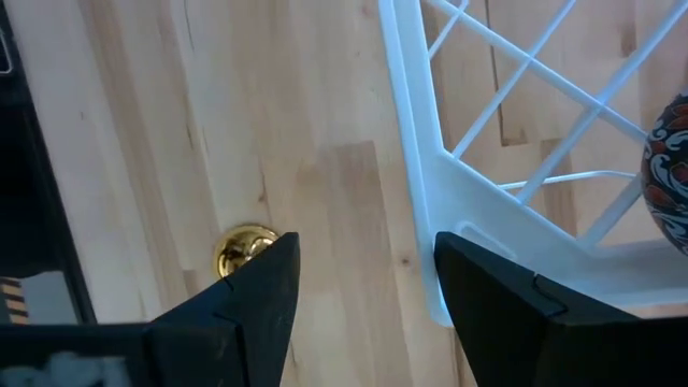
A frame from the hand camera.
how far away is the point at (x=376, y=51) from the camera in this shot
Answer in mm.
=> 245 millimetres
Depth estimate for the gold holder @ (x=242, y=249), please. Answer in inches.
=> 11.0 inches
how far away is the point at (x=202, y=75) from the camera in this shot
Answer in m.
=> 0.267 metres
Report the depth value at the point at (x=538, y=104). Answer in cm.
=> 23.6 centimetres
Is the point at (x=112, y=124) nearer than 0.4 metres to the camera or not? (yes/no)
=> yes
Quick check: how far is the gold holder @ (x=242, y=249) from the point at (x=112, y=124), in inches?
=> 5.8 inches
